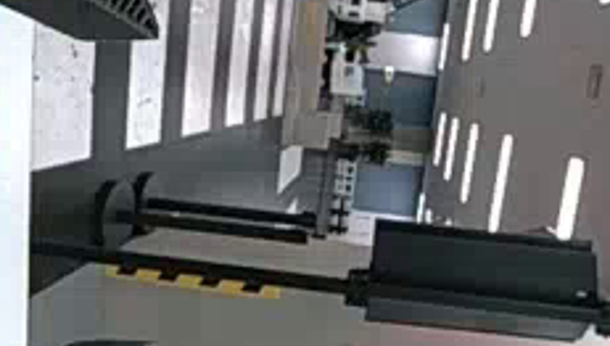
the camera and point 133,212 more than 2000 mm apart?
Yes
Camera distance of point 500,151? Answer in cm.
646.9 cm
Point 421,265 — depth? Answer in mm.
1712 mm
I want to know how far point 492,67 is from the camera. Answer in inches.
294.2 in
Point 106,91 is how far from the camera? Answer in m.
2.373 m
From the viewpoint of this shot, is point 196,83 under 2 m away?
No
